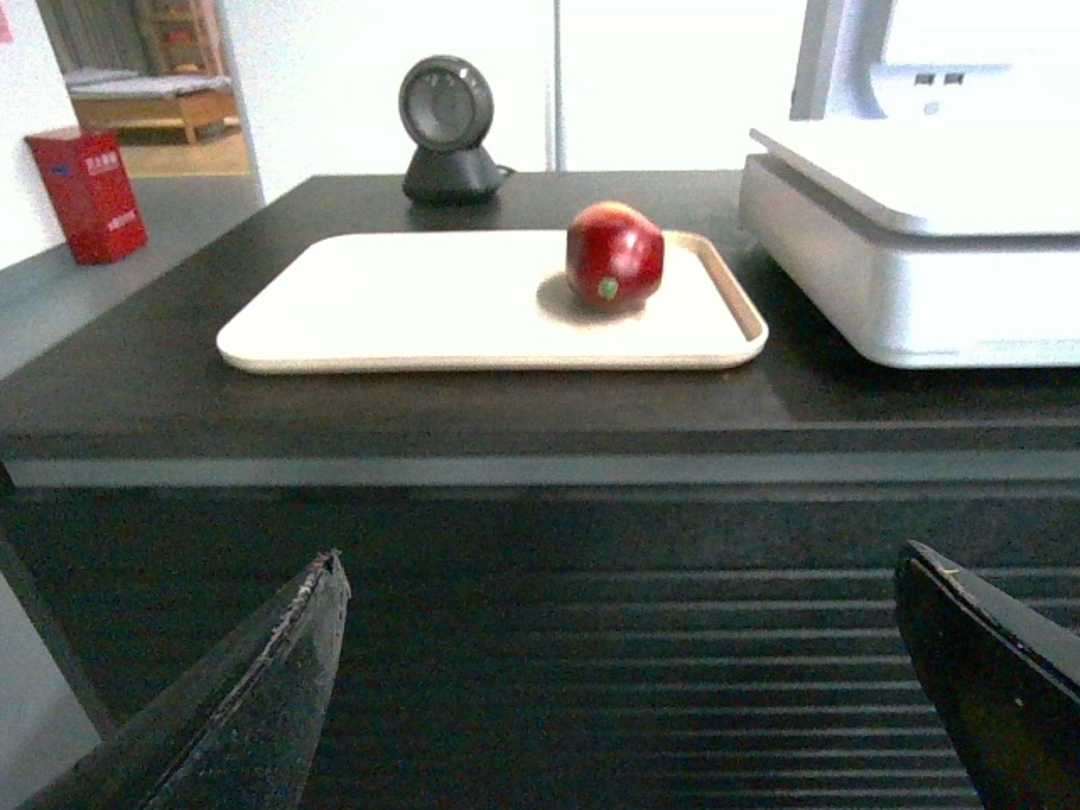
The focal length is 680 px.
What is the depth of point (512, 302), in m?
0.447
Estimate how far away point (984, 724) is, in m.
0.082
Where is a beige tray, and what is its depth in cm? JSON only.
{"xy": [490, 304], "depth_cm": 44.5}
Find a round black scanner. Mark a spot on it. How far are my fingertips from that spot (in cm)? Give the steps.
Where the fingertips would meet: at (616, 573), depth ≈ 10.0 cm
Round black scanner: at (449, 152), depth ≈ 67.8 cm
Ahead = object depth − fingertip depth = 67.8 − 10.0 = 57.8 cm
Right of the fingertips ≈ -11.6 cm
Down from the fingertips ≈ -29.1 cm
Total distance = √(ahead² + right² + down²) = √(57.8² + (-11.6)² + (-29.1)²) = 65.7 cm
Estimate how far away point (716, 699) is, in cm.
38.6
